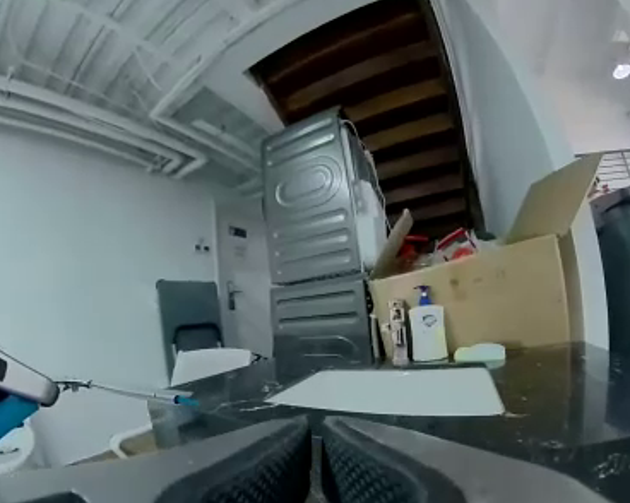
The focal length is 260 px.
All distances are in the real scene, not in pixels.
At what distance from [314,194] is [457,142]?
5.105ft

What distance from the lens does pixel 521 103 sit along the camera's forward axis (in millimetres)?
876

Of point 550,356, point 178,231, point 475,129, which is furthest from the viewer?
point 178,231

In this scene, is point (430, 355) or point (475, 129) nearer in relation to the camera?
point (430, 355)

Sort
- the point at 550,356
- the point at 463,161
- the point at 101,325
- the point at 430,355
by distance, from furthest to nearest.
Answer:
the point at 463,161, the point at 101,325, the point at 430,355, the point at 550,356

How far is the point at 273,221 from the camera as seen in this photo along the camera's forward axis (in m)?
1.339

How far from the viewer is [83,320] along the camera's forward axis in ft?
5.160

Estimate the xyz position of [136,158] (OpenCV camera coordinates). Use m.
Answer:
(-1.706, -0.941, 2.178)

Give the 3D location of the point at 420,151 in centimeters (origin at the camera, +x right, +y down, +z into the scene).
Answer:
(92.5, -90.5, 217.5)

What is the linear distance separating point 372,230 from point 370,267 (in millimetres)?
177

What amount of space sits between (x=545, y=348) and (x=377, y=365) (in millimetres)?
461

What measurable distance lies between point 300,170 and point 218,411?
1154mm

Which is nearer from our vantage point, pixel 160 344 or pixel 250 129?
pixel 160 344

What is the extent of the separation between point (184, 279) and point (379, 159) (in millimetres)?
2217

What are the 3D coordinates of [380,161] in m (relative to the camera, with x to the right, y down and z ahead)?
(0.603, -0.837, 2.328)

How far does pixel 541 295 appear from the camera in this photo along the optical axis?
538mm

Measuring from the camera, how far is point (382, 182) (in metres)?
2.450

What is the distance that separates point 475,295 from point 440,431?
1.545ft

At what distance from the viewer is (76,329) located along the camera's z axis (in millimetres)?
1511

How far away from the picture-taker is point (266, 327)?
3236 millimetres

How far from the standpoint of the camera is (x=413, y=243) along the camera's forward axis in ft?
3.676

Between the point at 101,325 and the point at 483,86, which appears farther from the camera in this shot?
the point at 101,325

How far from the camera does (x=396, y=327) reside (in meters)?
0.684
